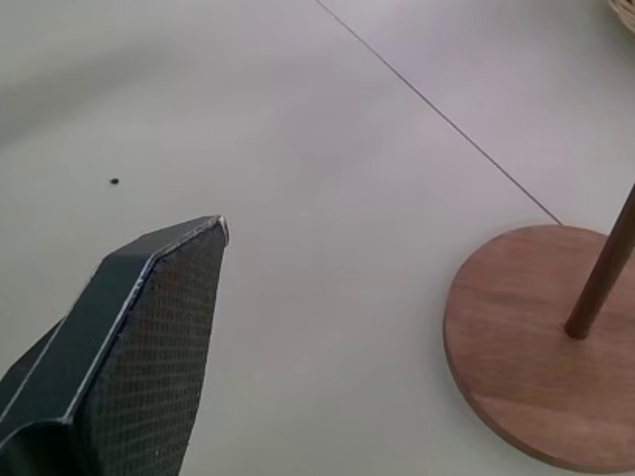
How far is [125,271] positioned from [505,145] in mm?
386

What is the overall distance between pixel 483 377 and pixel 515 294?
0.06m

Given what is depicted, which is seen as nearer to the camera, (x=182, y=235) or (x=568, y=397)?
(x=182, y=235)

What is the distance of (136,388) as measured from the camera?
0.228ft

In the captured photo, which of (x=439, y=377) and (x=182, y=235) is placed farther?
(x=439, y=377)

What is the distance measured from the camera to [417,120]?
440 mm

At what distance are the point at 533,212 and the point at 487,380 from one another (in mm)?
127

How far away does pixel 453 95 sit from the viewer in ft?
1.50

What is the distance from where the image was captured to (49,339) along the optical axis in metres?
0.07

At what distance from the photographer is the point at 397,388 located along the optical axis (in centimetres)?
32.6

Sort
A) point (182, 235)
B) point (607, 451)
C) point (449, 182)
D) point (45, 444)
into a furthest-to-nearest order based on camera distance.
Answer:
point (449, 182) → point (607, 451) → point (182, 235) → point (45, 444)

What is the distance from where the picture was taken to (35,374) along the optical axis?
0.209 ft

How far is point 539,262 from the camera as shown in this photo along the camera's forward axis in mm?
355

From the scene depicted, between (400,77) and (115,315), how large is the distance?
432 mm

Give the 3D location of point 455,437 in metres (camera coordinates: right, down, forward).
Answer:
(0.069, 0.099, 0.310)

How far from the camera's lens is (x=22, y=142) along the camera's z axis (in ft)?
1.43

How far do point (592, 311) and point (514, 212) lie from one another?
0.326 feet

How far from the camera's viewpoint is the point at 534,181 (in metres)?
0.40

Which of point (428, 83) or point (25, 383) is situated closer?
point (25, 383)

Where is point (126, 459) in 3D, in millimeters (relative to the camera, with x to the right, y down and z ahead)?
(-20, 23, 67)

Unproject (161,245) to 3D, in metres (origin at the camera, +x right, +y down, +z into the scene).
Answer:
(-0.021, 0.001, 0.084)

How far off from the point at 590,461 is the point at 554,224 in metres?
0.14

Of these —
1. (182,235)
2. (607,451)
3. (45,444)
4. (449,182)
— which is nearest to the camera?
(45,444)
